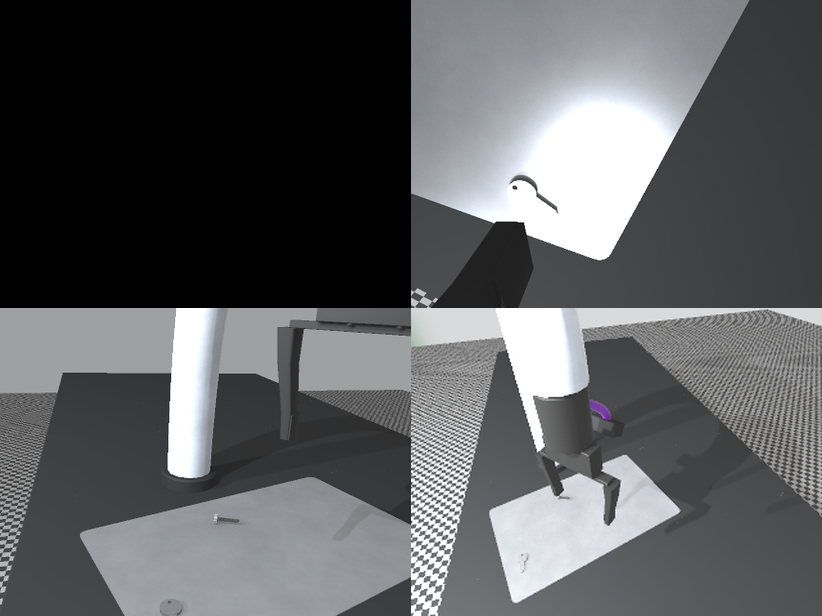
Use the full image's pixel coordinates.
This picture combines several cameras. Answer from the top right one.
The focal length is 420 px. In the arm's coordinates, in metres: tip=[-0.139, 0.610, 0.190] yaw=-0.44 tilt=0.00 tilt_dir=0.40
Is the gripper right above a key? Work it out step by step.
Key: pixel (529, 195)
Going straight down, the gripper lands at: (683, 74)
Offset right in the image ≈ -0.114 m
Offset up in the image ≈ -0.091 m
Image right, in the arm's axes = (cos(yaw), sin(yaw)) = (cos(-0.44), sin(-0.44)) = (0.905, -0.426)
Image up, in the arm's axes = (-sin(yaw), cos(yaw)) = (0.426, 0.905)
Move = offset right × image right + offset up × image up = -0.114 × (0.905, -0.426) + (-0.091) × (0.426, 0.905) = (-0.142, -0.034) m
Goal = tip + move = (-0.139, 0.610) + (-0.142, -0.034) = (-0.281, 0.576) m
Length of the move = √((-0.142)² + (-0.034)²) = 0.146 m
Lined up (within 0.02 m)? 0.146 ≥ 0.02, so no
